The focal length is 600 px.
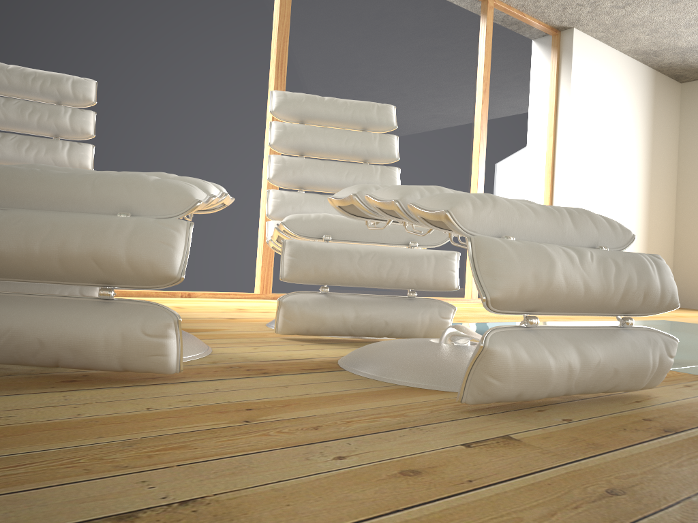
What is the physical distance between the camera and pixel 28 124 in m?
2.41

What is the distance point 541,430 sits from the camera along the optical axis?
93 centimetres

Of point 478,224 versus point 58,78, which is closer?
point 478,224

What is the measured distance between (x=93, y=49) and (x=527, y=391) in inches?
110

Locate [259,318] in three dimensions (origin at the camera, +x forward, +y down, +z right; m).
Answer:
(2.42, 0.30, -0.36)

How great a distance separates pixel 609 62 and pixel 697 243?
2203 millimetres

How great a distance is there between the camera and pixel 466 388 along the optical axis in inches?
39.9

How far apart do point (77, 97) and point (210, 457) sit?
225cm

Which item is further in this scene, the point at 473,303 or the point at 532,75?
the point at 532,75

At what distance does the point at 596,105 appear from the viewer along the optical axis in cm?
556

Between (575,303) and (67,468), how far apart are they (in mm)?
860

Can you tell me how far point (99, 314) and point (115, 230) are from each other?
0.50 ft

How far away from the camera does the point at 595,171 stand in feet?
18.3

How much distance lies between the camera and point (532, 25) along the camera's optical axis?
5.20 metres

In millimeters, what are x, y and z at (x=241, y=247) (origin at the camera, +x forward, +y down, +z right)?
(3511, 24, -624)

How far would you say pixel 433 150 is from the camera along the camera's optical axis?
4.48m

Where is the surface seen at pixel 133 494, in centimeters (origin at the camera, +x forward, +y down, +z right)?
(59, 24, -21)

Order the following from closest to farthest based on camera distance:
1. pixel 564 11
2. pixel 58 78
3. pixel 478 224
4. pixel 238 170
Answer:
pixel 478 224 → pixel 58 78 → pixel 238 170 → pixel 564 11

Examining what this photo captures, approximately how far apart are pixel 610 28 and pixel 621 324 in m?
4.89

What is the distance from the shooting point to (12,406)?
876 mm

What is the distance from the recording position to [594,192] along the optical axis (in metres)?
5.56

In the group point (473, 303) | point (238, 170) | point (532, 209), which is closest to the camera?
point (532, 209)

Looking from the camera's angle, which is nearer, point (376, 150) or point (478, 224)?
point (478, 224)
